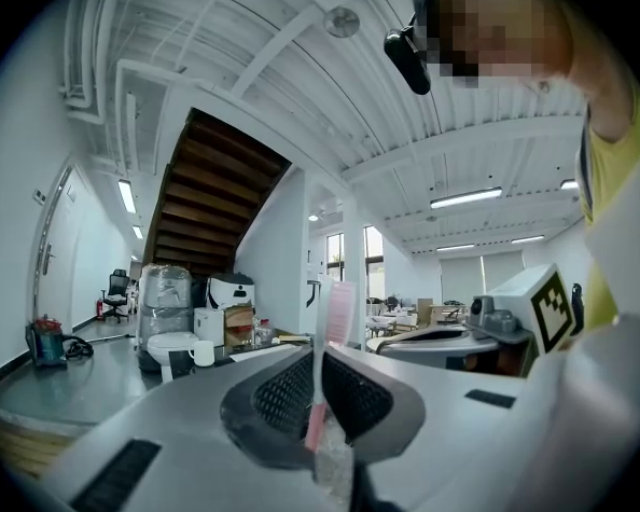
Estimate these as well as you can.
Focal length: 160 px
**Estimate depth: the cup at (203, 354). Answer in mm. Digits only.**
513

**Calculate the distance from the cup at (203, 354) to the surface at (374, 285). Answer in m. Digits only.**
5.978

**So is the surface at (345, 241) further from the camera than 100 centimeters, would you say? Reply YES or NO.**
YES.

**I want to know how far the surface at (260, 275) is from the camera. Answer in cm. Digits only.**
208.7

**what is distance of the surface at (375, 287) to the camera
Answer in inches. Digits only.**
230.1

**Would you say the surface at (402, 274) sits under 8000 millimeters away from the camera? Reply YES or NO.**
YES.

